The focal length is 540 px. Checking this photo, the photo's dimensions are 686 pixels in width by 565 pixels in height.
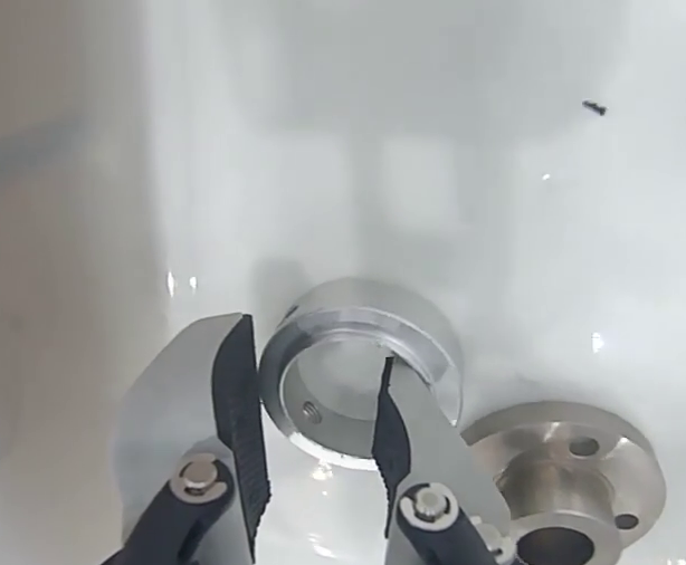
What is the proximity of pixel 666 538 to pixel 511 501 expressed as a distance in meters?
0.06

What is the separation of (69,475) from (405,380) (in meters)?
0.09

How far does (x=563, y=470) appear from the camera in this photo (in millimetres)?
126

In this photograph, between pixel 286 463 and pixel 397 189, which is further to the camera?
pixel 286 463

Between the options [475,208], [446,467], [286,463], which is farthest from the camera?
[286,463]

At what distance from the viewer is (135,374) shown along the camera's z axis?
148 mm

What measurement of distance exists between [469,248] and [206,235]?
0.06 metres

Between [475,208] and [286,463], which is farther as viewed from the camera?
[286,463]

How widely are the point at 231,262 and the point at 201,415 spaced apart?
0.05 meters

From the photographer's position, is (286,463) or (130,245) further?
(286,463)

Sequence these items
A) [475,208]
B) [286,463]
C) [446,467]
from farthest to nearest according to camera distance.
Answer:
[286,463] → [475,208] → [446,467]

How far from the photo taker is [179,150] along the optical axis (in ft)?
0.40

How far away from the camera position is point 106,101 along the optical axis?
0.11 meters

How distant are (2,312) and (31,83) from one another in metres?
0.04

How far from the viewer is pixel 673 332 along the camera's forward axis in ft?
0.39

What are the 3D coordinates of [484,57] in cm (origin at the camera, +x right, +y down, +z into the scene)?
(2.5, -4.0, 10.4)

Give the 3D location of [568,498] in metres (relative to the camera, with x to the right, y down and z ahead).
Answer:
(0.053, 0.050, 0.119)

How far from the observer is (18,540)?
107 millimetres

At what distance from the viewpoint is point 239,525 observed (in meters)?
0.08

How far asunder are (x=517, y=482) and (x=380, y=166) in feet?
0.27

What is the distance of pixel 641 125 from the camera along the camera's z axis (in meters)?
0.10

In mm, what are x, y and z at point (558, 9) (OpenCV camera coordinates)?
(36, -46, 99)

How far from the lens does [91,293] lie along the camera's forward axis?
0.408ft
